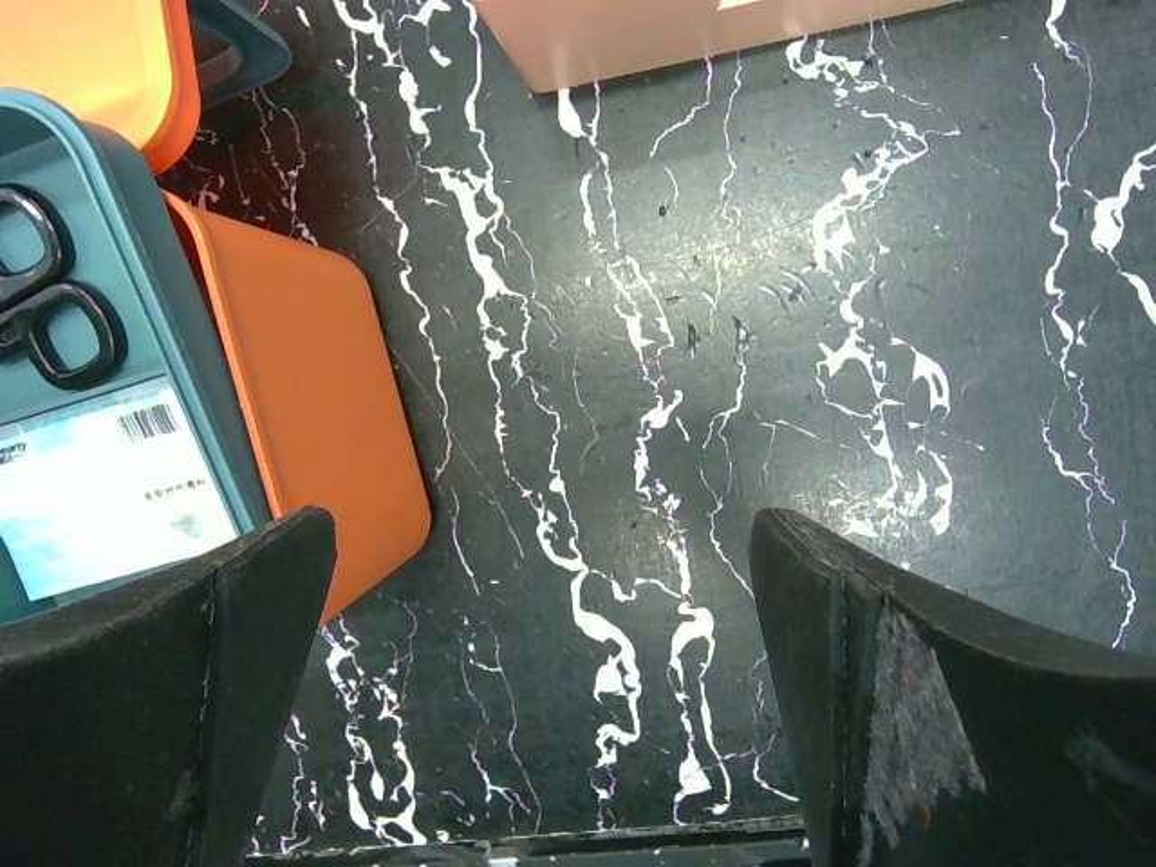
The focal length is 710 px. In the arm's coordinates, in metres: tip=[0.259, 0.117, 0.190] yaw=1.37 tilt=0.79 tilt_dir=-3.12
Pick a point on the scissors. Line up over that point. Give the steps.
Scissors: at (38, 293)
Where the gripper would land: (638, 434)
Offset right in the image ≈ -0.171 m
Offset up in the image ≈ 0.053 m
Image right, in the arm's axes = (cos(yaw), sin(yaw)) = (cos(1.37), sin(1.37)) = (0.199, 0.980)
Image up, in the arm's axes = (-sin(yaw), cos(yaw)) = (-0.980, 0.199)
Move = offset right × image right + offset up × image up = -0.171 × (0.199, 0.980) + 0.053 × (-0.980, 0.199) = (-0.086, -0.157) m
New position = tip + move = (0.259, 0.117) + (-0.086, -0.157) = (0.173, -0.040) m
Distance to move = √((-0.086)² + (-0.157)²) = 0.179 m
Lined up before moving (within 0.02 m)? 0.179 ≥ 0.02, so no
